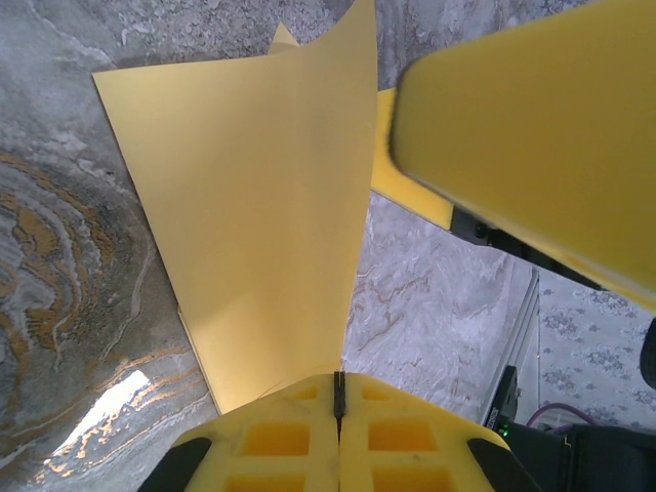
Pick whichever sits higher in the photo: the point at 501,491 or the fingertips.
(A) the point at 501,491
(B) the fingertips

(B) the fingertips

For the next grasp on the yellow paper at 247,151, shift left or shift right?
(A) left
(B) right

(A) left

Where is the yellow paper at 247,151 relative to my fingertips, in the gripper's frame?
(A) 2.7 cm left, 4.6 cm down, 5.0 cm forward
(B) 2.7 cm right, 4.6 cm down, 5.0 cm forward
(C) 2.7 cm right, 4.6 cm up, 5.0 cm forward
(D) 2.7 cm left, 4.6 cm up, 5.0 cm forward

(D) 2.7 cm left, 4.6 cm up, 5.0 cm forward

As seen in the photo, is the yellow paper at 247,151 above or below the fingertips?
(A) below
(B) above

(B) above

